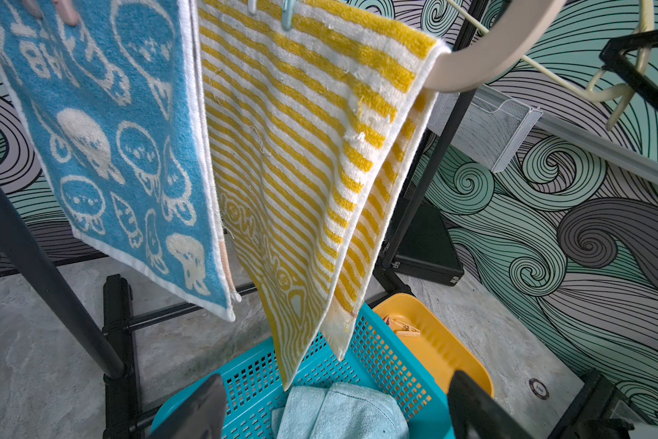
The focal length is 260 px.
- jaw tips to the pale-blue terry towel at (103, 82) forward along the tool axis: 5.7 in
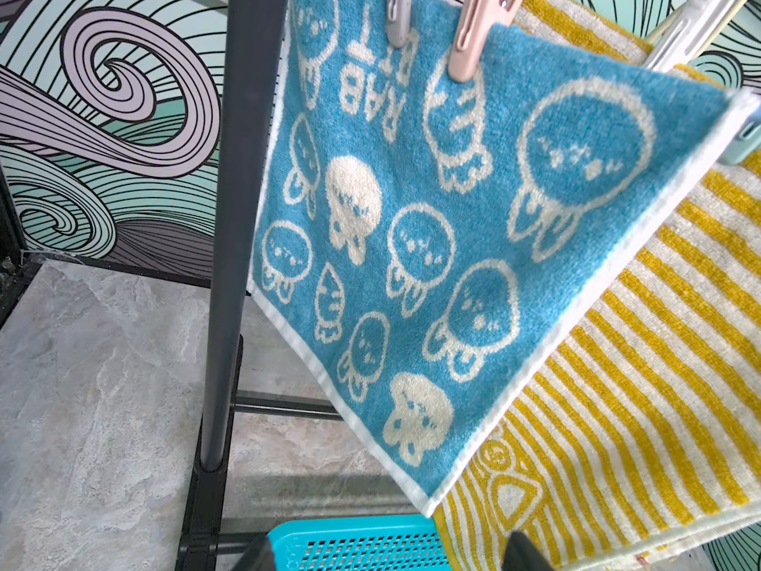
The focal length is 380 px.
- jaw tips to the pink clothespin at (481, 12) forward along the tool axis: 5.3 in
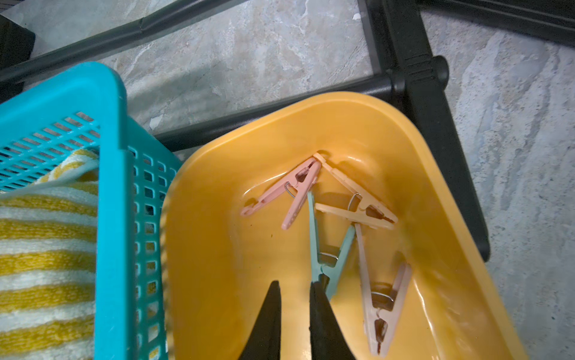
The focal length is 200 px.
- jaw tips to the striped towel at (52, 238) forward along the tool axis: 0.8 in
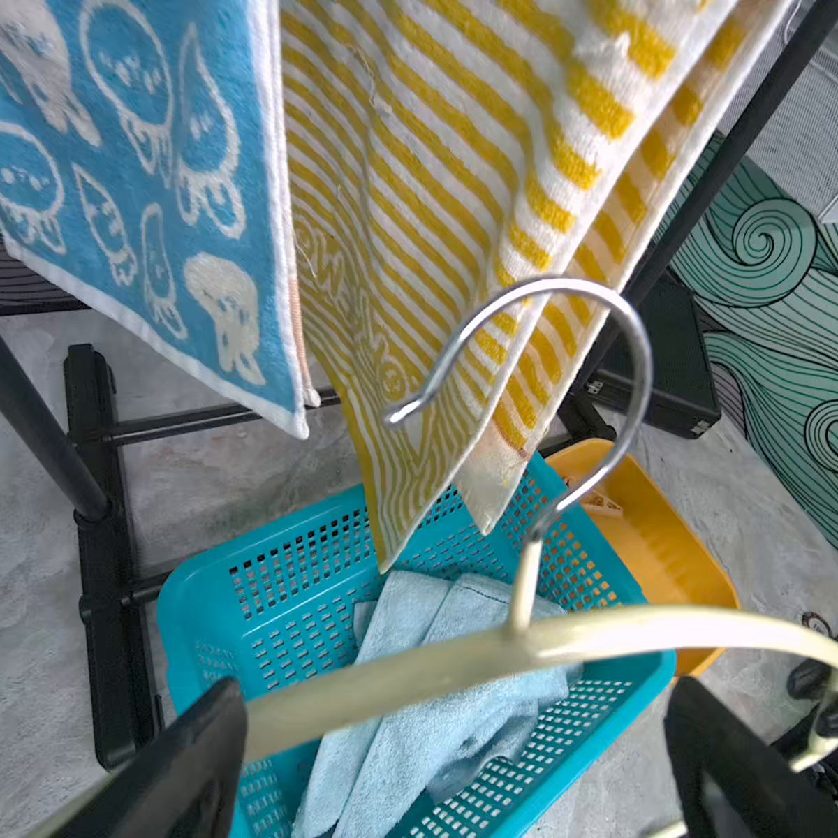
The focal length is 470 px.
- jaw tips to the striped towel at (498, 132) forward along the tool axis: 5.6 in
